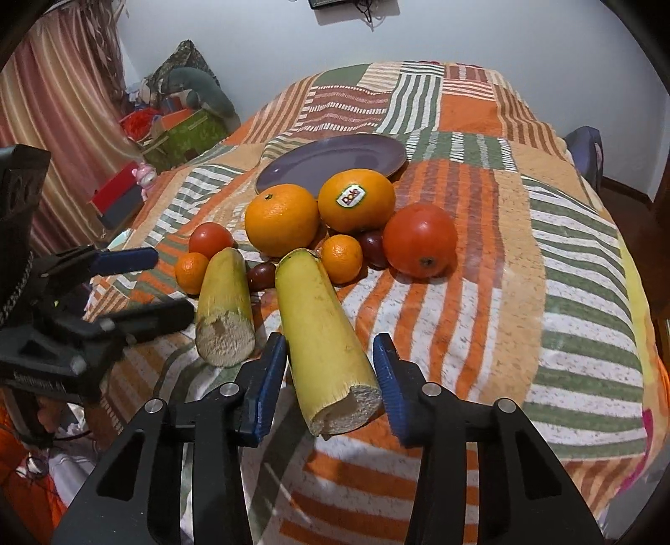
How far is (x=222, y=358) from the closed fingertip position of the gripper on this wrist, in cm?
6.2

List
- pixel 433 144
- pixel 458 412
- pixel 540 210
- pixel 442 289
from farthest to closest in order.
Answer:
pixel 433 144
pixel 540 210
pixel 442 289
pixel 458 412

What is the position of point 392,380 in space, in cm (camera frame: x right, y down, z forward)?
(2.3, 3.6, 8.4)

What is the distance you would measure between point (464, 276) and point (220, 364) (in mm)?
164

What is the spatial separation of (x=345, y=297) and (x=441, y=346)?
0.069 m

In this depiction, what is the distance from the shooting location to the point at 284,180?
1.031 ft

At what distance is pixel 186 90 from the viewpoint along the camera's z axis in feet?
3.613

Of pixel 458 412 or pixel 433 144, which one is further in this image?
pixel 433 144

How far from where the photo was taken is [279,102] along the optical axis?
0.519 m

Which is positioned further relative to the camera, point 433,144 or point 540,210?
point 433,144

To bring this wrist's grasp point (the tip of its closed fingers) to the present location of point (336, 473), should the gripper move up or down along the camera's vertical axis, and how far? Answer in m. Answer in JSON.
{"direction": "down", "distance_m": 0.053}

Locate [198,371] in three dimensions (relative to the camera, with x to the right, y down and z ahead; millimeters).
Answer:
(-78, 56, 135)

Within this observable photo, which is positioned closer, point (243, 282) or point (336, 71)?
point (243, 282)

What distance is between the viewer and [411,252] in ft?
0.497

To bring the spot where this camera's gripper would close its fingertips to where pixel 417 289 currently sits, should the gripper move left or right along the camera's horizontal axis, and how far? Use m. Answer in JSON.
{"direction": "right", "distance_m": 0.056}

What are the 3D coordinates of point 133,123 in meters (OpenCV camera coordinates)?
(-1.269, -1.011, 1.104)

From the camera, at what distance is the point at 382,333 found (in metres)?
0.114

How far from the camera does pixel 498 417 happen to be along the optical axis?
0.057m

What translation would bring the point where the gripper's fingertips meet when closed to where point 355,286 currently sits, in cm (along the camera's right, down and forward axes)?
(1.8, -3.0, 4.6)

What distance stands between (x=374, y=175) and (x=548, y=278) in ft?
0.497

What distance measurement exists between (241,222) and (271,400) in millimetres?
235

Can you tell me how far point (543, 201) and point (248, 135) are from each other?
583 millimetres

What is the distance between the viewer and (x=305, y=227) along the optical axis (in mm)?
203

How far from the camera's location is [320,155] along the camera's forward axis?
1.119 feet

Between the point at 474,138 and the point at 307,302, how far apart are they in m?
0.345

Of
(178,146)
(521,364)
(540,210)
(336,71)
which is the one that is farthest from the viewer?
(178,146)

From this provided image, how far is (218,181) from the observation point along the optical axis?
0.408m
